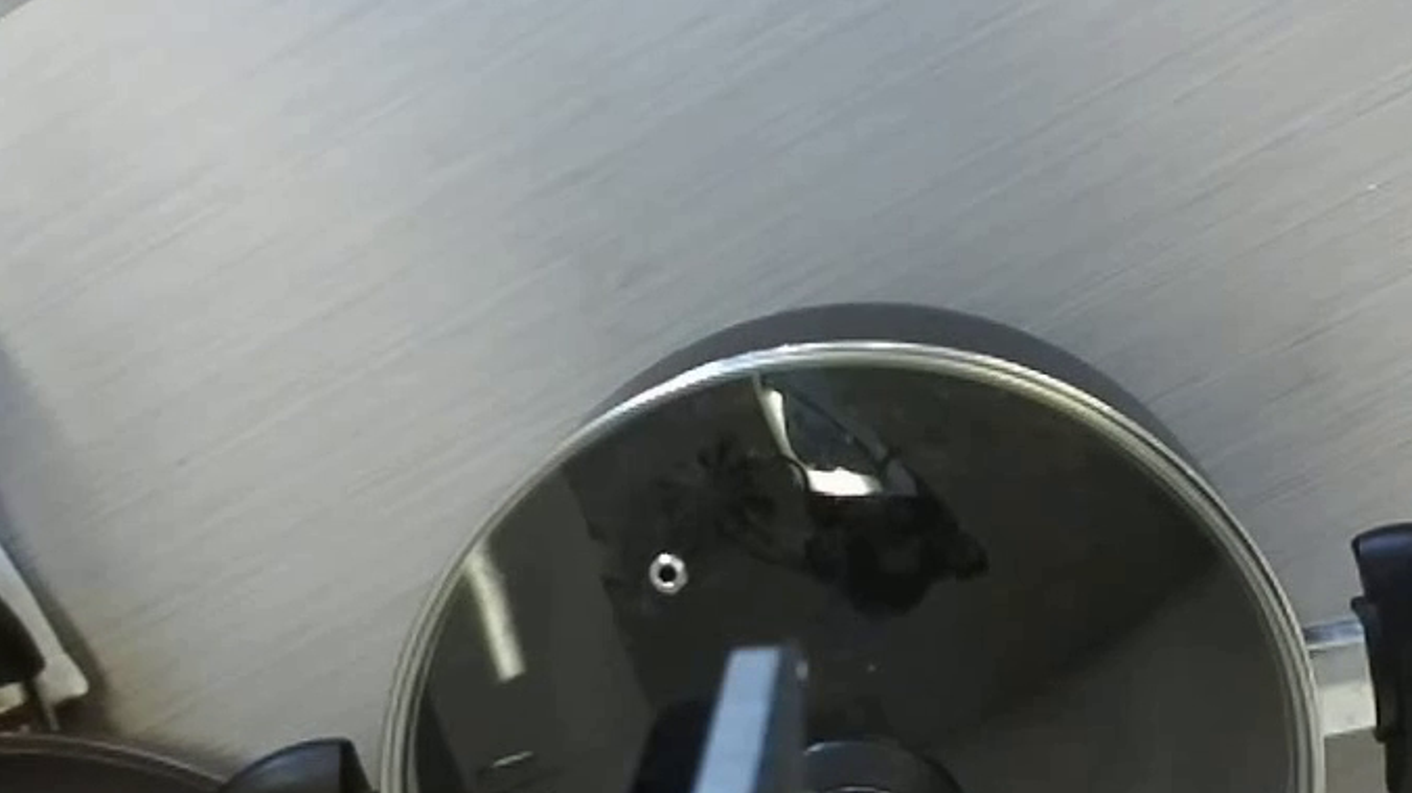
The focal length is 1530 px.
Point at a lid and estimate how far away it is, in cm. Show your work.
Pixel: (900, 509)
Edges: (468, 552), (1316, 774)
Span in pixels = sqrt((1316 - 468)^2 + (774 - 552)^2) = 877 px
Physical span: about 23.1 cm
Depth = focal length * physical span / span in pixels = 1530 * 23.1 / 877 = 40.3 cm
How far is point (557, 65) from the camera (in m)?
0.46
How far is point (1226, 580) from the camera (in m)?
0.40
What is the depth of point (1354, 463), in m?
0.50
